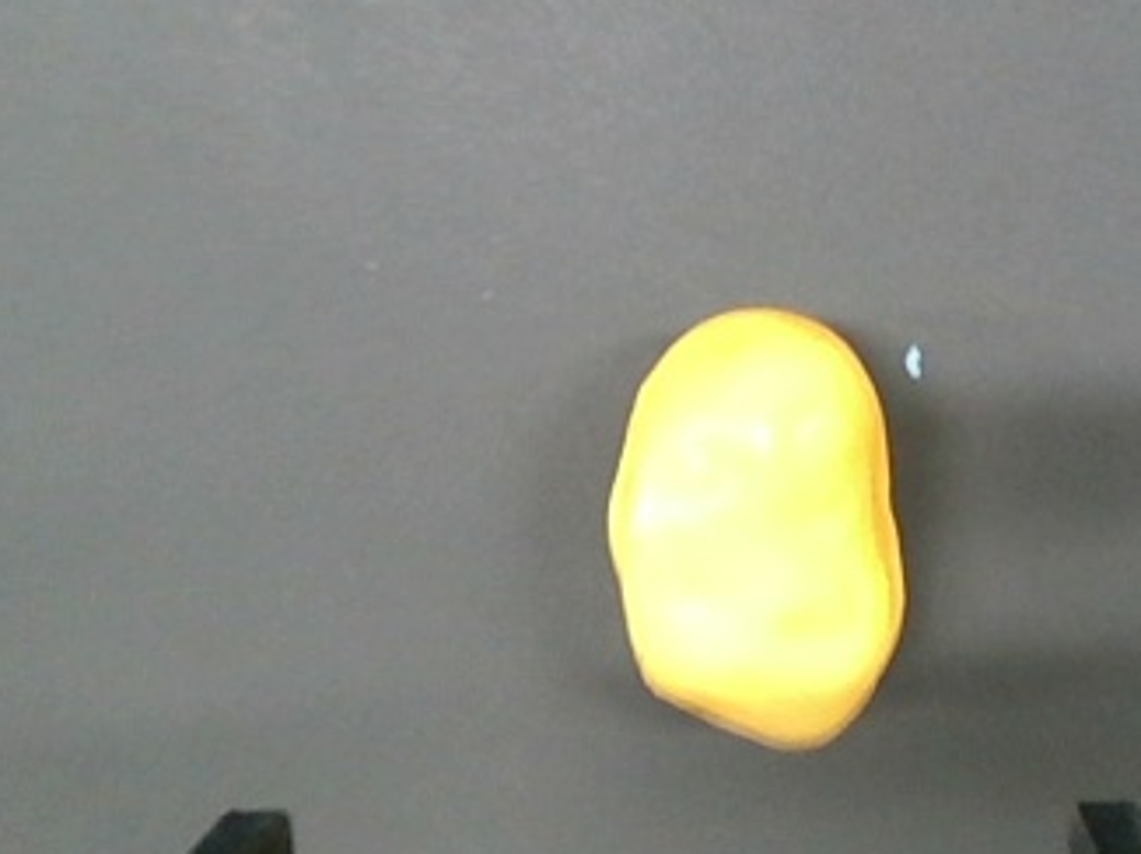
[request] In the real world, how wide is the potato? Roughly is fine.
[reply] The breadth of the potato is about 6 centimetres.
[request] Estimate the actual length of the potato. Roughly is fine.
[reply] The true length of the potato, not its pixel size, is 9 centimetres.
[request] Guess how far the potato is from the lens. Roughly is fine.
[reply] The distance from the camera to the potato is 27 centimetres.
